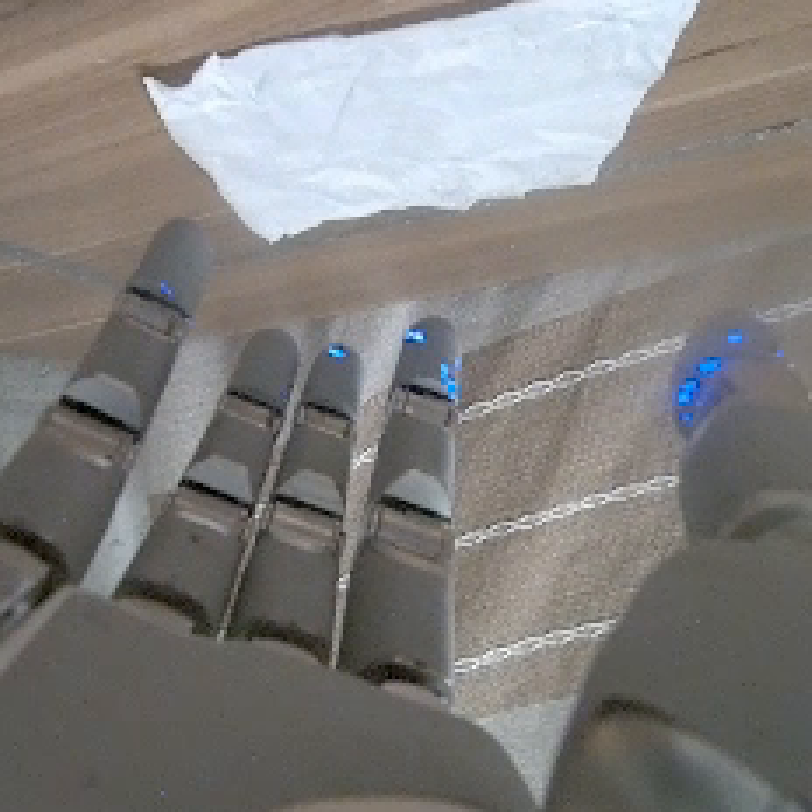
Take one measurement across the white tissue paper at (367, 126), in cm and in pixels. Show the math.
True size ≈ 19.7 cm
Edge pixels: (197, 160), (664, 67)
Size in pixels = sqrt((664 - 197)^2 + (160 - 67)^2) = 476 px
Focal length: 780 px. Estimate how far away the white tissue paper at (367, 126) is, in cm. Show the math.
Distance from the camera = focal length * true size / size in pixels = 780 * 19.7 / 476 = 32.3 cm
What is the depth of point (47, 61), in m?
0.26
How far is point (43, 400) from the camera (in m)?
0.81
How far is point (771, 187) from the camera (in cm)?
52.5
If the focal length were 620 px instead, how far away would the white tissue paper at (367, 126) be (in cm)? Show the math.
Distance from the camera = focal length * true size / size in pixels = 620 * 19.7 / 476 = 25.7 cm
